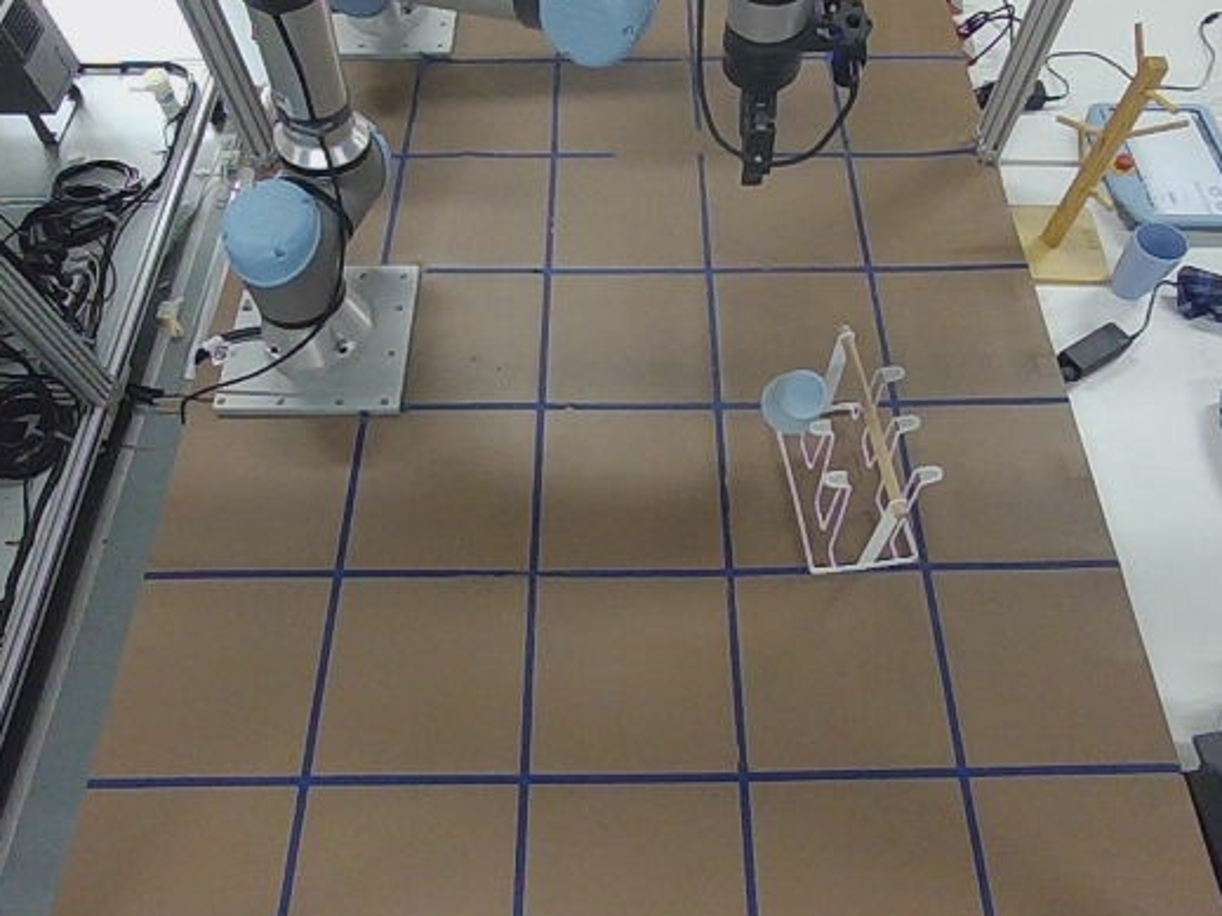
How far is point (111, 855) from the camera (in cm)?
90.9
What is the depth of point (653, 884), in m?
0.892
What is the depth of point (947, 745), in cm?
95.6
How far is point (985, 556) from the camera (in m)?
1.065
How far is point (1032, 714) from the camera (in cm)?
97.4
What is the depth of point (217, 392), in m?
1.185
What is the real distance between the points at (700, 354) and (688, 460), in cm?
17.0
